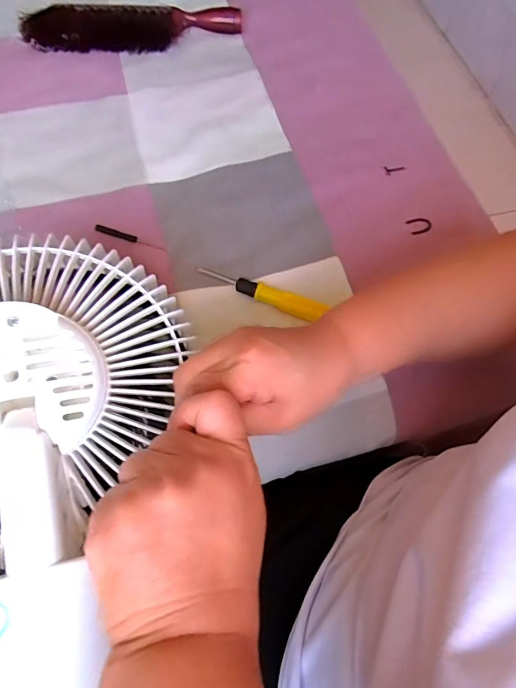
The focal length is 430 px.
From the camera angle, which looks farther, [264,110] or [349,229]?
[264,110]

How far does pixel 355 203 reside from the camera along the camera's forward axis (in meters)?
0.454

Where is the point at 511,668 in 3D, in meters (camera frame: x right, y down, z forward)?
(0.082, 0.105, 0.139)

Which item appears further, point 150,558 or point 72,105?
point 72,105

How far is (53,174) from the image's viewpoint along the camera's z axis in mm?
474

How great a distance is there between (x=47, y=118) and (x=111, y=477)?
0.448 meters

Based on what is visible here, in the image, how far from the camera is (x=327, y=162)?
0.479 m

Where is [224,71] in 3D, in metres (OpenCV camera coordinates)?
(-0.042, -0.348, 0.539)

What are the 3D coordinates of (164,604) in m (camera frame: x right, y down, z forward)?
(-0.036, 0.100, 0.166)

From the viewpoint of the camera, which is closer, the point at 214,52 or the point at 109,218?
the point at 109,218

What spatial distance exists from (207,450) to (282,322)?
8.86 inches

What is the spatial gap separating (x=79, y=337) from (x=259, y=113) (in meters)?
0.389

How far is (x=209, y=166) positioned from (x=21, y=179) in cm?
20.8

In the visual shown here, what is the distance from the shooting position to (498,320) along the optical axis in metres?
0.281

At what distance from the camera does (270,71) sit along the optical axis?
549mm

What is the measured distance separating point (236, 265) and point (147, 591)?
308 mm

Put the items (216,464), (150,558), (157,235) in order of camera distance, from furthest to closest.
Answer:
(157,235), (216,464), (150,558)

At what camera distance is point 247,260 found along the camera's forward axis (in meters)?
0.423

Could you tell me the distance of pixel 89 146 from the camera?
19.08 inches

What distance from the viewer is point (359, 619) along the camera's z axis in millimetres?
258

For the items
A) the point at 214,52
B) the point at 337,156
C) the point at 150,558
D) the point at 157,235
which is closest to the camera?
the point at 150,558

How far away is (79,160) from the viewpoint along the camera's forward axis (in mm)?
480

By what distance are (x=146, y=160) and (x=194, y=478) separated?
0.401m
